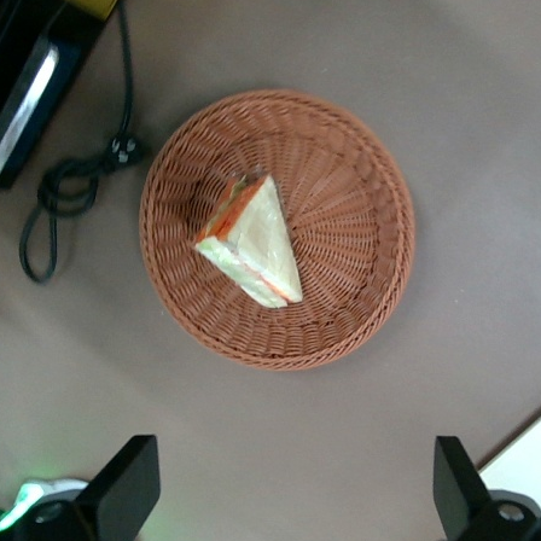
(1) What lateral and vertical jog brings the TCP onto the line toward the sandwich near (254, 238)? Answer in a sentence.
Solution: To face the sandwich near (254, 238) head-on, the hand should translate 2.5 inches left and 2.2 inches up.
(2) left shift needed to align gripper with the round reddish-brown wicker basket near (344, 298)? Answer yes or no.
Solution: No
(3) How far is the sandwich near (254, 238) from me, looking through this camera? Answer in a sentence.
Solution: The range from the camera to the sandwich near (254, 238) is 17.5 inches.
